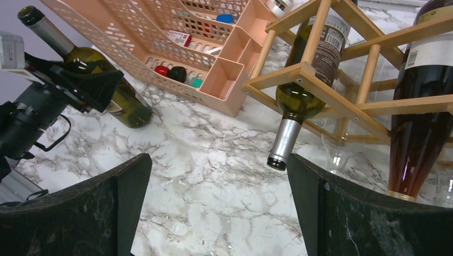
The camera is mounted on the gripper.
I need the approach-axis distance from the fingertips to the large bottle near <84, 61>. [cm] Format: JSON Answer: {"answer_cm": 24.9}
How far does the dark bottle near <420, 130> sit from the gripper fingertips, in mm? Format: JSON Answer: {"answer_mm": 271}
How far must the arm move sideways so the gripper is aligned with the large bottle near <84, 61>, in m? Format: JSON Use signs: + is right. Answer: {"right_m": -0.231}
